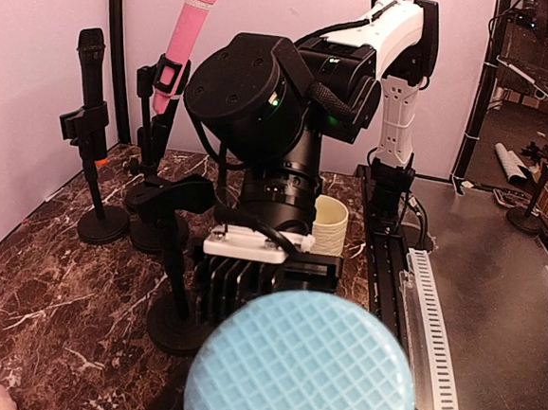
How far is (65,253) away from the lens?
507 mm

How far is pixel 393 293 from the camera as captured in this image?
505mm

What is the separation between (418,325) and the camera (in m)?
0.445

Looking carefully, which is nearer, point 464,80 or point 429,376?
point 429,376

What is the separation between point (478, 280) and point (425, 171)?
0.411 metres

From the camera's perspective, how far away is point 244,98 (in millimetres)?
166

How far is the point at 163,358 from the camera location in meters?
0.378

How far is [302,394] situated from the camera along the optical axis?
0.193 feet

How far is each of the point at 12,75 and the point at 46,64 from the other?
10.4 centimetres

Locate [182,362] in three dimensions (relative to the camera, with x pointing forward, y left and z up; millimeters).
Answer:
(375, 117, -203)

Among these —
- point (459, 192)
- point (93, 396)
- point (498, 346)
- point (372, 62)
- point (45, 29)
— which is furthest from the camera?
point (459, 192)

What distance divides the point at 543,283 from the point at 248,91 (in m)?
0.728

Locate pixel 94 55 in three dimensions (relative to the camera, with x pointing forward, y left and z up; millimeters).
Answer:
(427, 287, 238)

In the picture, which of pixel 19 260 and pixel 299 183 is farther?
pixel 19 260

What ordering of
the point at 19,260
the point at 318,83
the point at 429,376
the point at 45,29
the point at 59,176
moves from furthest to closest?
1. the point at 59,176
2. the point at 45,29
3. the point at 19,260
4. the point at 429,376
5. the point at 318,83

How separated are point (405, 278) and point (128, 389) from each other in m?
0.462

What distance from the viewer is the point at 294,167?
0.225 meters

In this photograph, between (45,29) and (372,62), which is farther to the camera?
(45,29)

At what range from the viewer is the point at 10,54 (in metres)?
0.453

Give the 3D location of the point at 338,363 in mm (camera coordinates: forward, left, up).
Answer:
(64, -14, -34)

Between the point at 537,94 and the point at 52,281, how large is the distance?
1.137 m

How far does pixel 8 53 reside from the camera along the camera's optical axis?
0.445 m

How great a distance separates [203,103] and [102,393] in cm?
36.8
